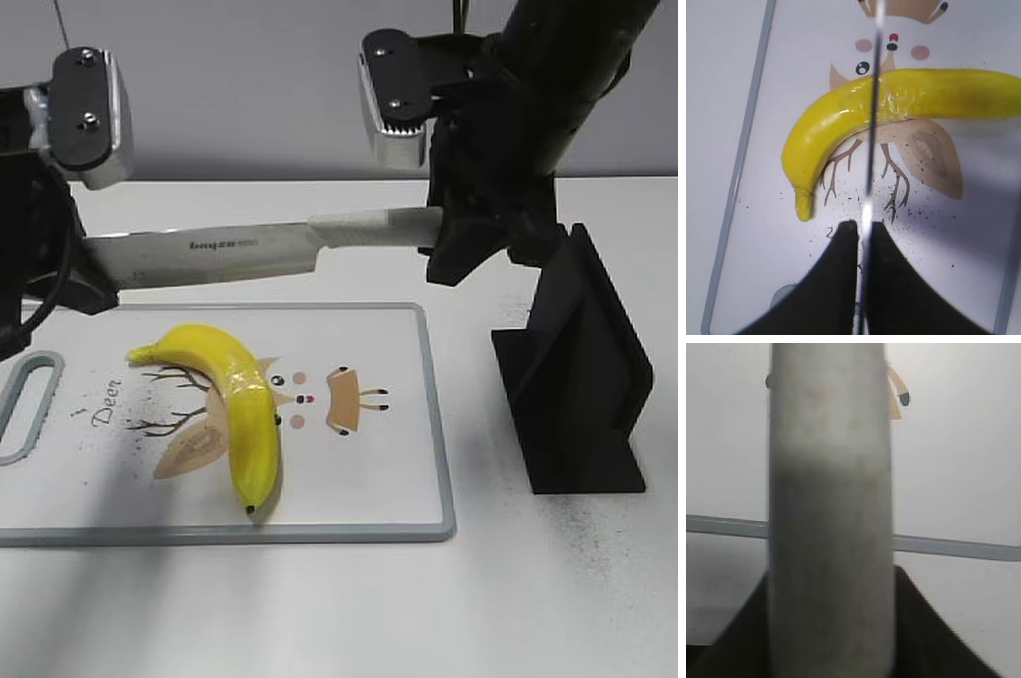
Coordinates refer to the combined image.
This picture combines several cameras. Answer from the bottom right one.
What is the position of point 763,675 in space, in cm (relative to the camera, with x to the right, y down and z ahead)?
(-1.3, 2.4, 8.1)

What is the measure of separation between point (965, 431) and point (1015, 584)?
8.0 cm

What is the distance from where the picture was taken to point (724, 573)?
261 mm

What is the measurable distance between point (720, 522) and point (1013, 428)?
0.142m

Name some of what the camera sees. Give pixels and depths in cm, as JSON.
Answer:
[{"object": "handle", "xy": [829, 532], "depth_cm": 7.2}]

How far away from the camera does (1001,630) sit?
0.906 feet

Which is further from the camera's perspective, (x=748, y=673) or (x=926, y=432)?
(x=926, y=432)

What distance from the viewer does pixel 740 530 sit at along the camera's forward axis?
0.254 m

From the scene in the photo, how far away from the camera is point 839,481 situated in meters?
0.072

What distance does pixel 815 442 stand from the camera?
0.071 meters

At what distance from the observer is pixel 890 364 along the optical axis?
24.6cm

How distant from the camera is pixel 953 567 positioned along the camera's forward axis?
27.0 cm

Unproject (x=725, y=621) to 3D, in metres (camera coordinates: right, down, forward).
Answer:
(-0.061, 0.053, 0.264)

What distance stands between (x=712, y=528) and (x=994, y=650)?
151 mm

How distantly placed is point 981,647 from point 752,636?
20.9 cm

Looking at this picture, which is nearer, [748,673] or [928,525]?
[748,673]

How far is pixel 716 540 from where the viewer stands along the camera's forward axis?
0.258 m

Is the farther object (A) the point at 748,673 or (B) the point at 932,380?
(B) the point at 932,380
